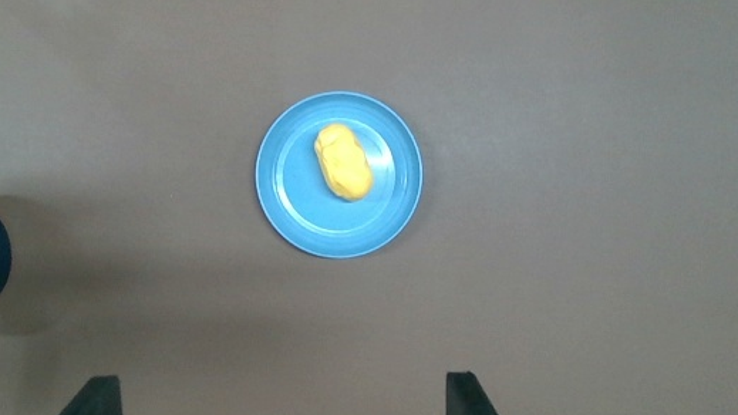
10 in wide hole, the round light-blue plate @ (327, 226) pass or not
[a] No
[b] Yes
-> [b] Yes
